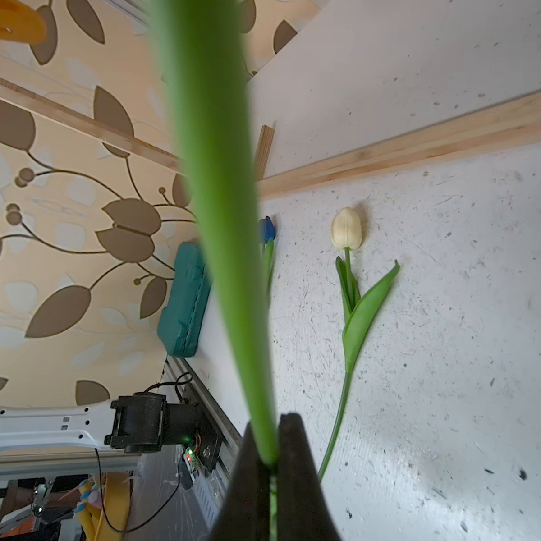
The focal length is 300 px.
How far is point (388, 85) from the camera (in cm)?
35.9
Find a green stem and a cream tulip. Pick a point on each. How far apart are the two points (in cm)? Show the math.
Green stem: pixel (347, 378), depth ~ 31.3 cm
Cream tulip: pixel (347, 220), depth ~ 32.7 cm
Gap in the image plane ~ 15.4 cm
Depth gap = 32.7 - 31.3 = 1.4 cm
Total distance = sqrt(gap in the image plane**2 + depth gap**2) = sqrt(15.4**2 + 1.4**2) = 15.5 cm
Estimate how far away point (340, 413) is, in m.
0.312
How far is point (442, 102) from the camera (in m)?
0.292
